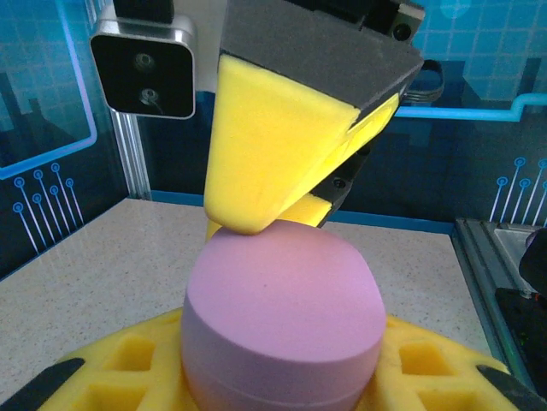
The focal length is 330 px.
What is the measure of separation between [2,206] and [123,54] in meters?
0.560

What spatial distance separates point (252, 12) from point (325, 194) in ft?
0.277

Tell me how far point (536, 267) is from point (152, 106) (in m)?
0.392

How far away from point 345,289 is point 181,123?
738mm

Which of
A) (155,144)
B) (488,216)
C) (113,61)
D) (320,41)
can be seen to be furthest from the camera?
(155,144)

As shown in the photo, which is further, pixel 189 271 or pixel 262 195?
pixel 189 271

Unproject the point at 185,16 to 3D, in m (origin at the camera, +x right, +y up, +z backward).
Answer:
(-0.038, 0.081, -0.142)

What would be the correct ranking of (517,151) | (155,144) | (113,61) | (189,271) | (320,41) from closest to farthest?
(320,41) → (113,61) → (189,271) → (517,151) → (155,144)

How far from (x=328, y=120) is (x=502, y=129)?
63.8 cm

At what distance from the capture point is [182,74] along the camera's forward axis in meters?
0.145

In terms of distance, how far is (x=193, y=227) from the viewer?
659 mm

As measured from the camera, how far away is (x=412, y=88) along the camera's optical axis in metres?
0.578

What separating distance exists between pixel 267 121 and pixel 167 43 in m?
0.087

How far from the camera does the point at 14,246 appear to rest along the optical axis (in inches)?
22.31

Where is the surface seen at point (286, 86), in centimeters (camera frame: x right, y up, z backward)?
(0.3, 2.6, -7.3)

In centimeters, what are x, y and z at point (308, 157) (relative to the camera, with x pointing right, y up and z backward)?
(0.8, 1.1, -7.4)

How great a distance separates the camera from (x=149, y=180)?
0.836 metres

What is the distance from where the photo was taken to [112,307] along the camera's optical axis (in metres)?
0.465

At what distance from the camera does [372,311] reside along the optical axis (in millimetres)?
62

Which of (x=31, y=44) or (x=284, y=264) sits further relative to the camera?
(x=31, y=44)

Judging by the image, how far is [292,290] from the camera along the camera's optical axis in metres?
0.061

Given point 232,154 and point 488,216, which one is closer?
point 232,154

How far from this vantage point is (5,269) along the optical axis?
0.555 meters
